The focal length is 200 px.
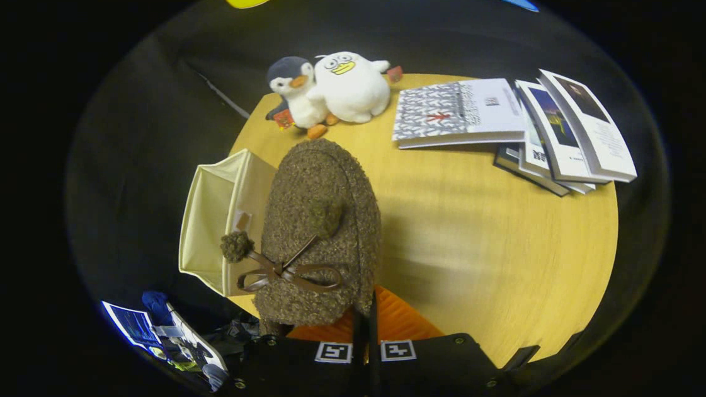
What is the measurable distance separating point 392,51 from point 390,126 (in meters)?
0.261

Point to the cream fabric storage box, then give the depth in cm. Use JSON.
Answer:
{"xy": [222, 224], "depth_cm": 41.2}

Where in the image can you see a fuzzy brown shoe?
(318, 224)

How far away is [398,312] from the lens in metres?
0.096

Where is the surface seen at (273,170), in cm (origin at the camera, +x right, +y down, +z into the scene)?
(-15.2, -6.1, 36.0)

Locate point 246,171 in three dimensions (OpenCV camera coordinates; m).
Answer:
(-0.172, -0.051, 0.293)

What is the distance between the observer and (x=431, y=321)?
246mm

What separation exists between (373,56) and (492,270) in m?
0.623

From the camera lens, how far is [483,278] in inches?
9.79

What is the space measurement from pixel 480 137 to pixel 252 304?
0.589m

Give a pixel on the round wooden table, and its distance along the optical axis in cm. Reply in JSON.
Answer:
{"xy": [492, 249], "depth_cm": 26.3}

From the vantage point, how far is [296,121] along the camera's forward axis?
1.358 ft

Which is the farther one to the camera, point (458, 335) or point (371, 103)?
point (371, 103)

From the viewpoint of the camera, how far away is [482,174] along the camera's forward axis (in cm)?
31.9

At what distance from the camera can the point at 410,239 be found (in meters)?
0.316

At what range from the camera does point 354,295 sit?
3.91 inches

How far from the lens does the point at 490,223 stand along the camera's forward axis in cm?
28.1

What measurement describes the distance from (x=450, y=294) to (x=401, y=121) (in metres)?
0.365

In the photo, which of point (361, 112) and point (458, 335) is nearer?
point (458, 335)

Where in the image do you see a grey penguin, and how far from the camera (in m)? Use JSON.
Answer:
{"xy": [293, 91], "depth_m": 0.342}

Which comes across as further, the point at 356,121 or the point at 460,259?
the point at 356,121

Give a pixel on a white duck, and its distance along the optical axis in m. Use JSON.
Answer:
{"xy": [353, 85], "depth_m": 0.334}
